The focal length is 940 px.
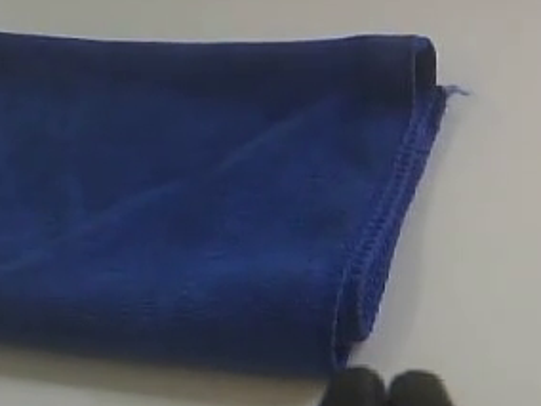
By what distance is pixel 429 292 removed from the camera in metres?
0.330

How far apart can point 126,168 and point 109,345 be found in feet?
0.308

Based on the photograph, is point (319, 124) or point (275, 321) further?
point (319, 124)

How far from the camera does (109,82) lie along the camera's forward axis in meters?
0.451

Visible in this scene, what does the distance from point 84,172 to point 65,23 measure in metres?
0.163

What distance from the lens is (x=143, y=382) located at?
0.329m

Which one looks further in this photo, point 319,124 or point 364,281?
point 319,124

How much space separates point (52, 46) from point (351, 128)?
0.170m

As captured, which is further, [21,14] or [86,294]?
[21,14]

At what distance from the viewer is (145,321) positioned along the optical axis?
0.329 meters

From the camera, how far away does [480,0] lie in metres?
0.473

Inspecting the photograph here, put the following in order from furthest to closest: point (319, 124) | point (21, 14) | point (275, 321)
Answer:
1. point (21, 14)
2. point (319, 124)
3. point (275, 321)

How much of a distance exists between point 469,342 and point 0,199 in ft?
0.679

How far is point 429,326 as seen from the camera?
0.318 meters

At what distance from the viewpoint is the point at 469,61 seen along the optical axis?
43.4 centimetres

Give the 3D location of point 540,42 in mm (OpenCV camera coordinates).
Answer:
(127, -76, 433)

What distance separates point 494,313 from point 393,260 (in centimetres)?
4.6

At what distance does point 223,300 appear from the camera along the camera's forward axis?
318 millimetres

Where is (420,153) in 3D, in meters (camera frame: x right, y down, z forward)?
(0.060, -0.020, 0.375)

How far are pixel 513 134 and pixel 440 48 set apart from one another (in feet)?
0.260

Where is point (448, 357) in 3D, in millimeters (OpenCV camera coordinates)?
(59, 51, 306)

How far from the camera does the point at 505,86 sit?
1.354ft

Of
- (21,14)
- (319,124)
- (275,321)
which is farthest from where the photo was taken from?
(21,14)
